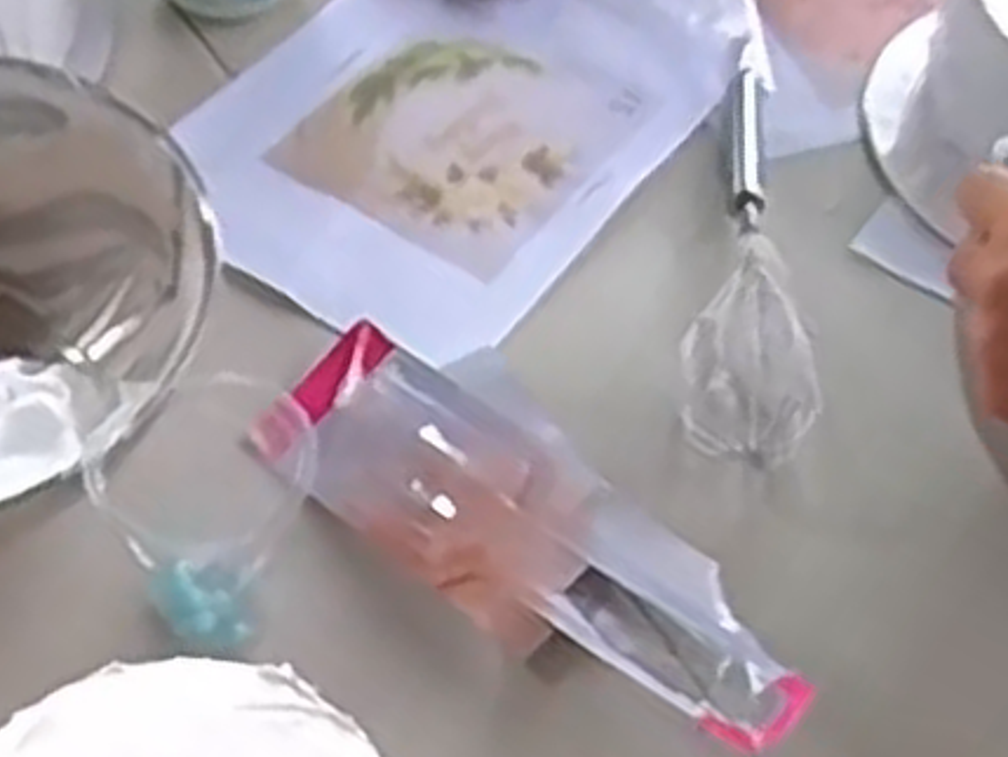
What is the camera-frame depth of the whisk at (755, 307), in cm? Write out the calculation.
Edge pixels: (750, 55), (750, 467)
Real size parallel to the image plane: about 19.7 cm
Size in pixels = 467 - 55 = 412 px
Focal length: about 1590 px
Depth = focal length * real size / size in pixels = 1590 * 19.7 / 412 = 76.0 cm
